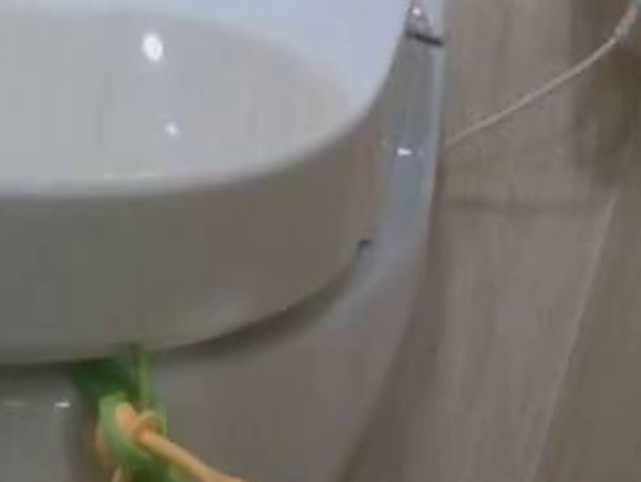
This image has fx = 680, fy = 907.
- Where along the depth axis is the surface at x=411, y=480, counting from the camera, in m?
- 0.890m
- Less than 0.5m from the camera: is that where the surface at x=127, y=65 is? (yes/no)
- yes
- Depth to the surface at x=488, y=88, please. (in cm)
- 84.2cm
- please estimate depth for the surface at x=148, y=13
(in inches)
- 13.9in
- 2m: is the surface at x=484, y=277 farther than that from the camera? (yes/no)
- no
